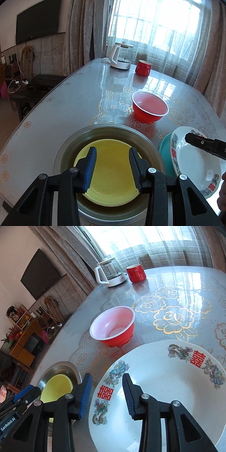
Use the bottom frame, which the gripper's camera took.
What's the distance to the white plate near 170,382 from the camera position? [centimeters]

Approximately 13.6 cm.

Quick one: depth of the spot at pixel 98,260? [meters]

The camera is 0.833 m from the spot at pixel 98,260.

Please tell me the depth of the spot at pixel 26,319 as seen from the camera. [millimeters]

Somewhere near 2171 mm.

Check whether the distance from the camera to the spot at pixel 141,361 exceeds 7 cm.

Yes

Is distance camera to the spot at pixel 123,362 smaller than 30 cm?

Yes

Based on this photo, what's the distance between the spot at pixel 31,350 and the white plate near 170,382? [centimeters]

Close to 313.9 cm.

